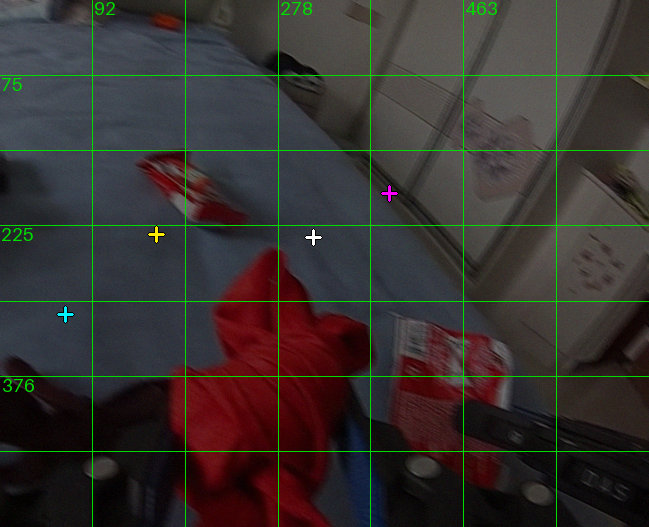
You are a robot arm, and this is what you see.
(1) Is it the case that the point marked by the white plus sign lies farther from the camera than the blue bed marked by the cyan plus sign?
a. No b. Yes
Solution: b
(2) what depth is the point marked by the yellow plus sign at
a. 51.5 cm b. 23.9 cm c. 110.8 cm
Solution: b
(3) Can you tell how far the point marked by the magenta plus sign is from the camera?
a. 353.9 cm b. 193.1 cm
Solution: b
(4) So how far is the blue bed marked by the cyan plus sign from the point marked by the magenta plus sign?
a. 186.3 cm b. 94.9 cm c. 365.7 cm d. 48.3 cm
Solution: a
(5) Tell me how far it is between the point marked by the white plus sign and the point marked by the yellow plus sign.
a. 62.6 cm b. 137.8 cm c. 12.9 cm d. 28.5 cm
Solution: c
